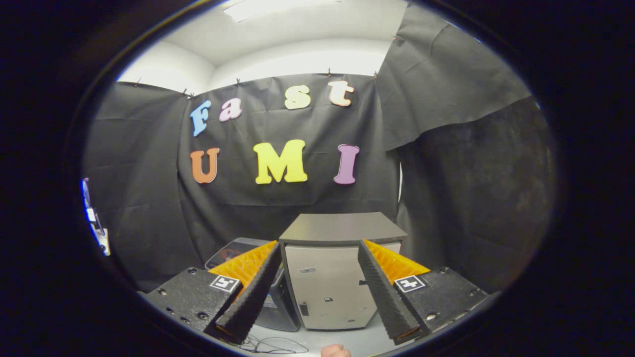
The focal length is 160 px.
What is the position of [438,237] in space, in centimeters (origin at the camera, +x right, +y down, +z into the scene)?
(56.2, 31.8, 56.3)

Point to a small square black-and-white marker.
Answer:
(224, 283)

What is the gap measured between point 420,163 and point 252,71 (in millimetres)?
1640

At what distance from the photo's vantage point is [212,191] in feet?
3.434

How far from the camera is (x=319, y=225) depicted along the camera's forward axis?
1.832 feet

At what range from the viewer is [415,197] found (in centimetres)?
78.9

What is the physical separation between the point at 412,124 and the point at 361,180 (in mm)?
533

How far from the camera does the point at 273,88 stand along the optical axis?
3.371ft

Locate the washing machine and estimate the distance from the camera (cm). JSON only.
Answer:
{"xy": [333, 277], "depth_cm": 40.3}

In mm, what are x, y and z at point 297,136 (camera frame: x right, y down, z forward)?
(-164, -334, 1023)

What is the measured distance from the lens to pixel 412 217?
813 millimetres

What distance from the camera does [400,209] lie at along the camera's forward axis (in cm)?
92.2

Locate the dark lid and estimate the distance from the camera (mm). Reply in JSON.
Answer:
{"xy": [343, 228], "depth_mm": 503}

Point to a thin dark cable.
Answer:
(271, 343)

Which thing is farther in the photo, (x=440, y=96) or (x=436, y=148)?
(x=436, y=148)

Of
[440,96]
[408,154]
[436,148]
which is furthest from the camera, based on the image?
[408,154]

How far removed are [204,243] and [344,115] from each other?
1.718 metres

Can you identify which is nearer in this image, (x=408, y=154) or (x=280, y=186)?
(x=408, y=154)

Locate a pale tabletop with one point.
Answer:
[367, 342]

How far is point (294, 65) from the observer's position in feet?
3.373

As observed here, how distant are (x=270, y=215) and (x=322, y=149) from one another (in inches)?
24.69

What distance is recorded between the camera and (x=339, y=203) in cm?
105.7
